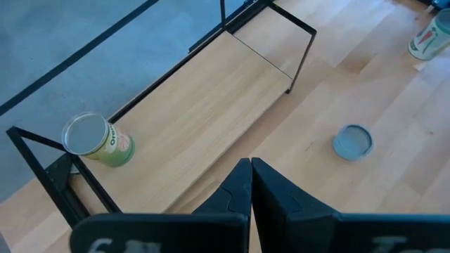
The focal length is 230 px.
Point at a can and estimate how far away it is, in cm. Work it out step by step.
Location: (94, 140)
Endpoints: (65, 127), (134, 150)
Size in the image = sqrt((134 - 65)**2 + (150 - 127)**2) = 73 px
Physical size ~ 11.5 cm
Distance from the camera = focal length * physical size / size in the image = 230 * 11.5 / 73 = 36.2 cm
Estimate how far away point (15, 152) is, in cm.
141.0
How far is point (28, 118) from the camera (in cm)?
148.1
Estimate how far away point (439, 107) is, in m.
0.483
